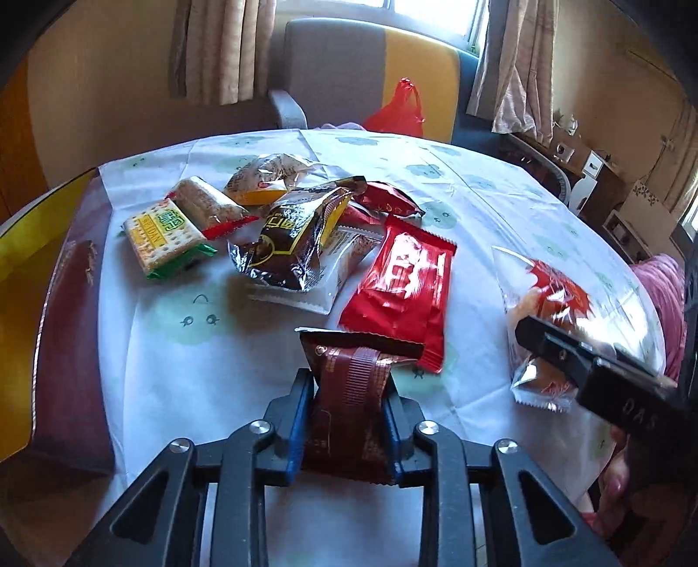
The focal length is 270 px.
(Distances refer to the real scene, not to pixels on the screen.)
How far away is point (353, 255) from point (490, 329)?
0.348 ft

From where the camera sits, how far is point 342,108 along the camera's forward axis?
32.56 inches

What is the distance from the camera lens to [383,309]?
146 mm

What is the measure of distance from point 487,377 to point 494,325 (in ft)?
0.147

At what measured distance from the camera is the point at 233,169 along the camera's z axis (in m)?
0.258

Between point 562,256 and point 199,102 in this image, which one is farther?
point 199,102

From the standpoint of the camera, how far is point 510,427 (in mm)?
119

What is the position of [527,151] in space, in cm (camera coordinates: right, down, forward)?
(95.8, -79.1, 97.6)

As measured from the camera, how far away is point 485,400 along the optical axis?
0.129 meters

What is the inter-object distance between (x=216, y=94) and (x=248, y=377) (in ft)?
3.393

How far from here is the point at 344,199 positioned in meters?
0.182

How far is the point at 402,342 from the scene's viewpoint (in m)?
0.105

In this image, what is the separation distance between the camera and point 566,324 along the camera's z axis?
4.40 inches

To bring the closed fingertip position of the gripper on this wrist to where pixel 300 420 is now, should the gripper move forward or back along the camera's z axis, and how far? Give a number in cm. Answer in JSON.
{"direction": "back", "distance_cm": 4.8}

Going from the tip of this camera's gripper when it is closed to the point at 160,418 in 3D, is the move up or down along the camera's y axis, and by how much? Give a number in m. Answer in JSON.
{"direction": "down", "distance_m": 0.020}

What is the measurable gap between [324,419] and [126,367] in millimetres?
112

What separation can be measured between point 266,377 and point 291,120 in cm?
59.3

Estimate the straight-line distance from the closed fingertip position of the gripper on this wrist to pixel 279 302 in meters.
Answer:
0.051

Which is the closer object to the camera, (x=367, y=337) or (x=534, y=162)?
(x=367, y=337)

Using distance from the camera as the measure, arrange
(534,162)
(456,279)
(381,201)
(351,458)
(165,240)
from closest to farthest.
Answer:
(351,458)
(165,240)
(456,279)
(381,201)
(534,162)

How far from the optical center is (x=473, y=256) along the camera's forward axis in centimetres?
21.4

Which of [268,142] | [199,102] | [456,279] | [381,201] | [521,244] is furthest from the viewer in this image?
[199,102]

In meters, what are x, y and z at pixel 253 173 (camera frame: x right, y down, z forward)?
(-0.075, -0.109, 0.196)

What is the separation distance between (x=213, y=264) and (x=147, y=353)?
76 mm

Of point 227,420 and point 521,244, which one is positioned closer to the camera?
point 227,420

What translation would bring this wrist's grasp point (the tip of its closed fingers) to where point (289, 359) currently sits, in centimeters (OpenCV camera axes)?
(-2.7, -0.7, 0.2)

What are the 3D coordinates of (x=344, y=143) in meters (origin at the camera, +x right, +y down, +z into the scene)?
(0.003, -0.235, 0.343)
